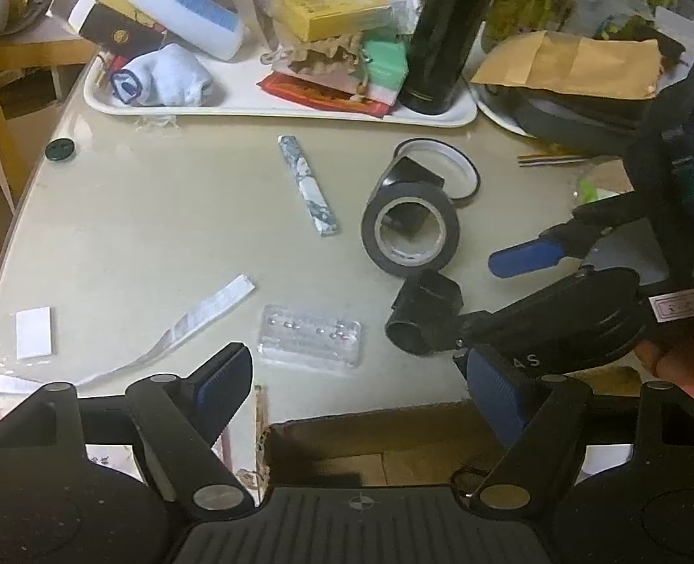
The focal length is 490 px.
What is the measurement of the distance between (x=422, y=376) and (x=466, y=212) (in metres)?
0.175

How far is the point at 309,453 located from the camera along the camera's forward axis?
25.9cm

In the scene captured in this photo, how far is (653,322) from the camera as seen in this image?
15.6cm

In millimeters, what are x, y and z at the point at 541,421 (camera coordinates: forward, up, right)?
(82, -27, 36)

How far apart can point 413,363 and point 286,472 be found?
0.120 m

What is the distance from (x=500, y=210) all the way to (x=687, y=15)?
62.5cm

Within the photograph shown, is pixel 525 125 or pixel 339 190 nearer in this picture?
pixel 339 190

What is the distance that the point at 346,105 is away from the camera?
1.534 ft

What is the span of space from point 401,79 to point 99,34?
0.328m

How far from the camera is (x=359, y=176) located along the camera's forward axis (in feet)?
1.412

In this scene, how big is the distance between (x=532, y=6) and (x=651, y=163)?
0.572 metres

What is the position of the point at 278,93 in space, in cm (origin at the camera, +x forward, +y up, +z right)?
(46.9, 19.3, -7.2)

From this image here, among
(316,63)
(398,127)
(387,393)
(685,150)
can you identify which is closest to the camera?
(685,150)

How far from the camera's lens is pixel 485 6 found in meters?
0.410

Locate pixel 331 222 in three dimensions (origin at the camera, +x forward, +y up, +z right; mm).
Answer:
(381, 47, -12)

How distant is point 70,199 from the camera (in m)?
0.356

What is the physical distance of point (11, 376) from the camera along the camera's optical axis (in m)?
0.263

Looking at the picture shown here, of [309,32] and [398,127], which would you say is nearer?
[309,32]

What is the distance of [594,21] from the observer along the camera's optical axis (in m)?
0.576

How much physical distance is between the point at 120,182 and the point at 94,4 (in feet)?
0.689

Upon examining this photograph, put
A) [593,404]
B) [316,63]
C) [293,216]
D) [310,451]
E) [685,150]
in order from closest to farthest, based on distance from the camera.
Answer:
[593,404] < [685,150] < [310,451] < [293,216] < [316,63]

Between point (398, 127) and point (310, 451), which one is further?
point (398, 127)

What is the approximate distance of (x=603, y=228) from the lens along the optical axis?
23.4cm
